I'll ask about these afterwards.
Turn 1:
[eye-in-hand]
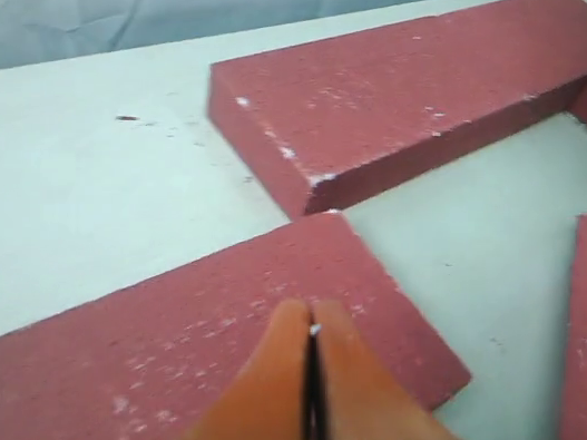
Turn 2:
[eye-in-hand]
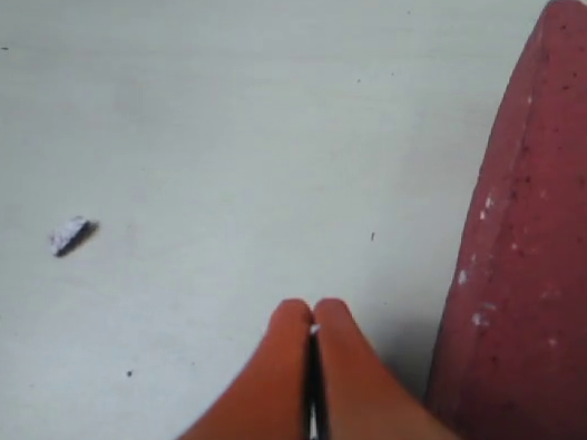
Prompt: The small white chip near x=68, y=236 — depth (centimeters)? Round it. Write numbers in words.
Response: eighteen centimetres

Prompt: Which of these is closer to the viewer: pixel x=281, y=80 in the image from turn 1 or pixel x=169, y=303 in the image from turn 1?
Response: pixel x=169, y=303 in the image from turn 1

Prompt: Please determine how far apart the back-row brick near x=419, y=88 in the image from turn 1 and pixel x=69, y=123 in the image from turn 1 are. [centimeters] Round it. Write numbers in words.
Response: twenty-five centimetres

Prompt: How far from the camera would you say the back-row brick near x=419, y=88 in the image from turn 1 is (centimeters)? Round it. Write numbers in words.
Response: forty-one centimetres

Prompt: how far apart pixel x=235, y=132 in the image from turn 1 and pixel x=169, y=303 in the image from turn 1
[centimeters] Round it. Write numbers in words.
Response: sixteen centimetres

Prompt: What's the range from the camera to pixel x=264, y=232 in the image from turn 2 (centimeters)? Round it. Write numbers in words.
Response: eighteen centimetres

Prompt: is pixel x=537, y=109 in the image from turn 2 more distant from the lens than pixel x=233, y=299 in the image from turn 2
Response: no

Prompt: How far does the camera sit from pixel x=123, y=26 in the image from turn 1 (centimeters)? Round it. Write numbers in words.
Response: forty-five centimetres

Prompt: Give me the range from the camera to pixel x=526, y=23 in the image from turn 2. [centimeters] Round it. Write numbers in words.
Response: nineteen centimetres

